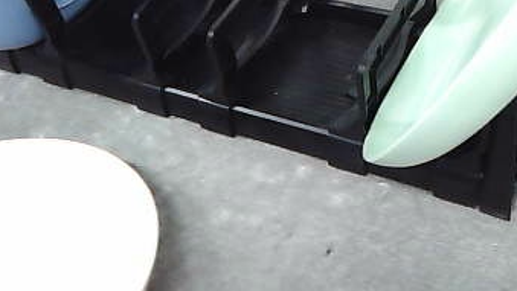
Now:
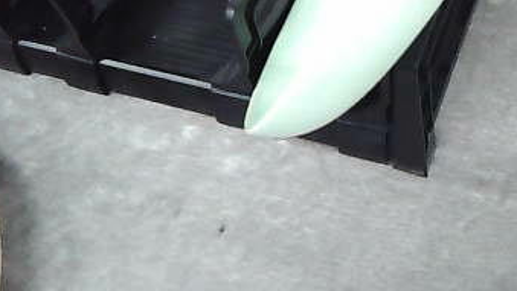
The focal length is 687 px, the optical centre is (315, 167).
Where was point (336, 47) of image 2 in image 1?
[470, 83]
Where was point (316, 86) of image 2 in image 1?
[447, 114]
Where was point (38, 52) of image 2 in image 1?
[181, 98]
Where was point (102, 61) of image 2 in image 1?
[236, 108]
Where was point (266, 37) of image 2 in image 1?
[379, 94]
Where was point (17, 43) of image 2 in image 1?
[164, 89]
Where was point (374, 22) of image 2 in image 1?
[501, 65]
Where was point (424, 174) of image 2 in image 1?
[508, 218]
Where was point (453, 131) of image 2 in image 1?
out of view
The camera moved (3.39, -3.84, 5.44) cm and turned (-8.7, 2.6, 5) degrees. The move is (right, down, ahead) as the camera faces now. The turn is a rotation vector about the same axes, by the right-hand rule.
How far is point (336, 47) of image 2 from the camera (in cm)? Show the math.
Match in image 1: (470, 83)
Lens distortion: small
Corrected for the turn = (470, 83) rotated by (8.7, -2.6, -5) degrees = (429, -37)
Shift in x = 429 - 336 = 93 px
Pixels from centre = 429 - 315 = 114 px
Depth = (focal length * move right - pixels from centre * move ahead) / shift = (687 * 3.39 - 114 * 5.44) / 93 = (2328.93 - 620.16) / 93 = 1708.77 / 93 = 18.4 cm
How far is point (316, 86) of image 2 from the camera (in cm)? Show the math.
Match in image 1: (447, 114)
Lens distortion: small
Corrected for the turn = (447, 114) rotated by (8.7, -2.6, -5) degrees = (408, -2)
Shift in x = 408 - 316 = 92 px
Pixels from centre = 408 - 315 = 93 px
Depth = (focal length * move right - pixels from centre * move ahead) / shift = (687 * 3.39 - 93 * 5.44) / 92 = (2328.93 - 505.92) / 92 = 1823.01 / 92 = 19.8 cm
